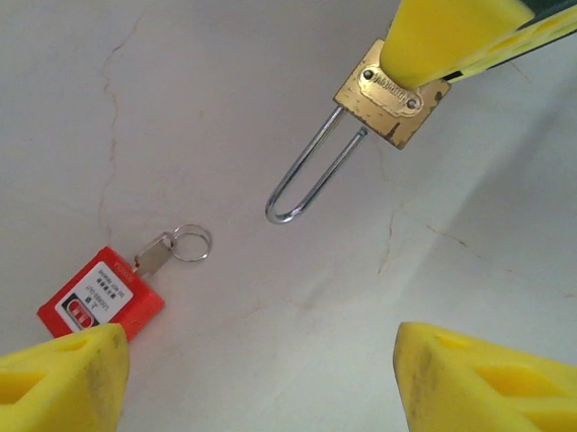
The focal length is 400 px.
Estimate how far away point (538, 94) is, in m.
0.234
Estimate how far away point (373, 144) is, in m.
0.232
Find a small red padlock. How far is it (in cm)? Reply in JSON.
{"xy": [107, 290], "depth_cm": 18.7}
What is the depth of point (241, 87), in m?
0.270
